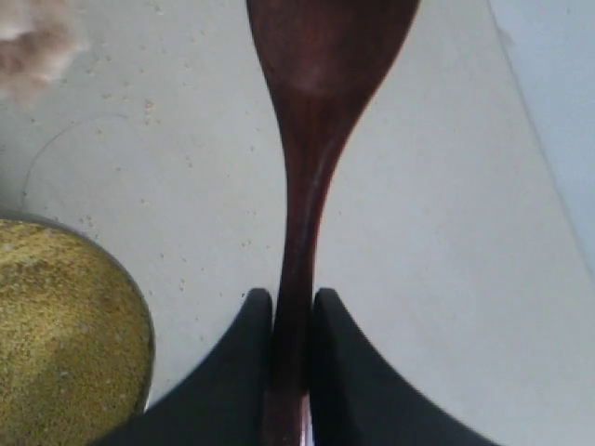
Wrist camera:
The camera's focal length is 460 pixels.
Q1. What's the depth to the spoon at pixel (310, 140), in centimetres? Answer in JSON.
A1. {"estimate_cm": 10.0}

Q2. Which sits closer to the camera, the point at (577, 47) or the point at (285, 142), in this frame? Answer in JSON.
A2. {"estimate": "point at (285, 142)"}

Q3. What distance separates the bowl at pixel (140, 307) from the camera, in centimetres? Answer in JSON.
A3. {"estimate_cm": 23.0}

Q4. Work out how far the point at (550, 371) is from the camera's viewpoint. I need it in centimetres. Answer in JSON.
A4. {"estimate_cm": 53.7}

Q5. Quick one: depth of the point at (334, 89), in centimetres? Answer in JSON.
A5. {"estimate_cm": 9.7}

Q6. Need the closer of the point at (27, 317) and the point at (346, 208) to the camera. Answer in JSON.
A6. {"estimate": "point at (27, 317)"}

